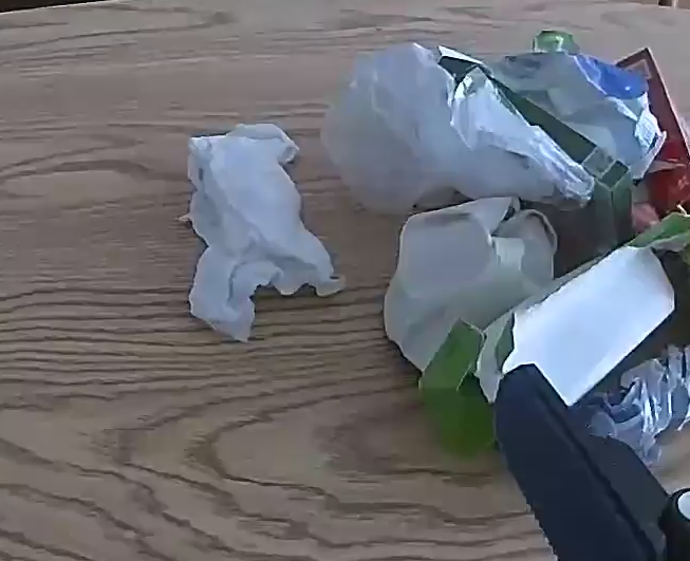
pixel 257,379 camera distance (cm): 25
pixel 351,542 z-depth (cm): 21
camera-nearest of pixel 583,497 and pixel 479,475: pixel 583,497
